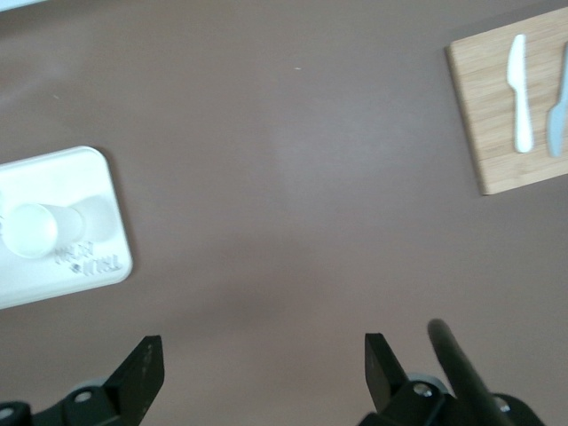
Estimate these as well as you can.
Q: What is the depth value of the board at (497, 133)?
A: 51.6 centimetres
Q: What is the depth value of point (374, 291)?
A: 54.7 centimetres
Q: What is the depth value of point (51, 73)?
A: 53.3 centimetres
Q: What is the depth value of point (84, 291)?
A: 55.6 centimetres
Q: What is the depth value of point (464, 341)?
A: 55.0 centimetres
